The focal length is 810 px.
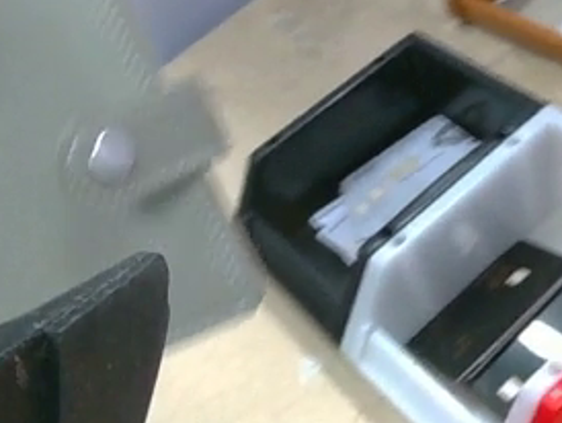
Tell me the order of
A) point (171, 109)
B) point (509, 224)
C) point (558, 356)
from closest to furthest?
point (171, 109) < point (558, 356) < point (509, 224)

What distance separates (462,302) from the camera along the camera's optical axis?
0.468 meters

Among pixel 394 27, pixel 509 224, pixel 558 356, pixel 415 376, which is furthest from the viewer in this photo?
pixel 394 27

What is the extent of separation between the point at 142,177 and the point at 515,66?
1.485ft

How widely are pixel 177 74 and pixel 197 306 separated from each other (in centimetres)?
54.4

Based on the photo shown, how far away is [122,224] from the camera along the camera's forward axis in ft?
0.677

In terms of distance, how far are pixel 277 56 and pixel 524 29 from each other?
217 millimetres

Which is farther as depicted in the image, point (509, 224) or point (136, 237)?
point (509, 224)

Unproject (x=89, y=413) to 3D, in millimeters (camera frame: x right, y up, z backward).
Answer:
(-27, -29, -120)

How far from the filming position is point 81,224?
8.21 inches

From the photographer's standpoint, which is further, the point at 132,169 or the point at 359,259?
the point at 359,259

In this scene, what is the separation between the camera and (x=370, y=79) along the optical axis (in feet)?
1.722

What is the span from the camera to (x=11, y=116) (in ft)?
0.684

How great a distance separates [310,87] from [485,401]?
32.1 cm

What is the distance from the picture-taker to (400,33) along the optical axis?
660 millimetres

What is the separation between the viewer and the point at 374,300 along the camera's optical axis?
434 millimetres

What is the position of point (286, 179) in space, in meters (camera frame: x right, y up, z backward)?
(0.004, 0.021, -0.530)

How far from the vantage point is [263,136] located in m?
0.638

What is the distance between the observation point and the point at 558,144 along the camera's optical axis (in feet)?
1.482

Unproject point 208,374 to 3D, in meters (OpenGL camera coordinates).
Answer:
(-0.044, -0.101, -0.518)

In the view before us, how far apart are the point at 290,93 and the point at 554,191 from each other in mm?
254

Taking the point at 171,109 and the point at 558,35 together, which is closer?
the point at 171,109

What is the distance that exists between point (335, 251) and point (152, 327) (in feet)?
1.248
